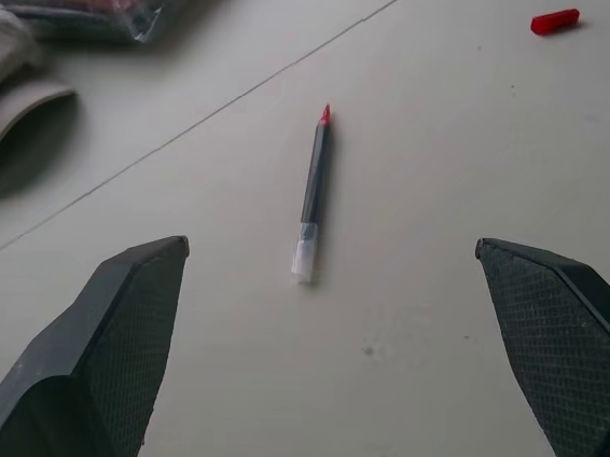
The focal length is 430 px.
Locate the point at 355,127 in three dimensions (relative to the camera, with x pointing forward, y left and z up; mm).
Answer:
(269, -32, 64)

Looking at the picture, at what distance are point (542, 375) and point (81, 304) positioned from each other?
81 mm

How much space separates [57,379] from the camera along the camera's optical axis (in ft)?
0.18

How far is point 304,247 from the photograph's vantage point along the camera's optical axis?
0.711 ft

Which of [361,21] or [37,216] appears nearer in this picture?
[37,216]

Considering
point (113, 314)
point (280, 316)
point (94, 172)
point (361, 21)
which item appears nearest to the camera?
point (113, 314)

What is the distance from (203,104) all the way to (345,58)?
4.35 inches

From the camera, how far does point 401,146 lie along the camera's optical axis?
9.97 inches

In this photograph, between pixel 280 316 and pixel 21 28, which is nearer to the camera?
pixel 280 316

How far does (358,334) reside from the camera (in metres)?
0.19

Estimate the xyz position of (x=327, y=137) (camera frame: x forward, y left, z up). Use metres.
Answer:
(0.262, -0.013, 0.056)

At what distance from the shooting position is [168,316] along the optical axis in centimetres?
8.9

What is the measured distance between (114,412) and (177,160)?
0.23 meters

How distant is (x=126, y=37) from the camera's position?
34.3 centimetres

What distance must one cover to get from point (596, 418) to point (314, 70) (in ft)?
0.94

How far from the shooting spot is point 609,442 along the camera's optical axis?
63 mm

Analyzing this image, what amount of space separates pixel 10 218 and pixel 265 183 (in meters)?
0.16

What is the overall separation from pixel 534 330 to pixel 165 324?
0.07 metres

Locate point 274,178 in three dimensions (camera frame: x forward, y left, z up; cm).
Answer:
(25.1, 1.8, 3.0)

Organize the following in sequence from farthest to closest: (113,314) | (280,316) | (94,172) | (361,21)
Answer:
(361,21), (94,172), (280,316), (113,314)

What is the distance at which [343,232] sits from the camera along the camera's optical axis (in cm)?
22.2

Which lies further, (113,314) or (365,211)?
(365,211)

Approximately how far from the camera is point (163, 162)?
27.1 cm
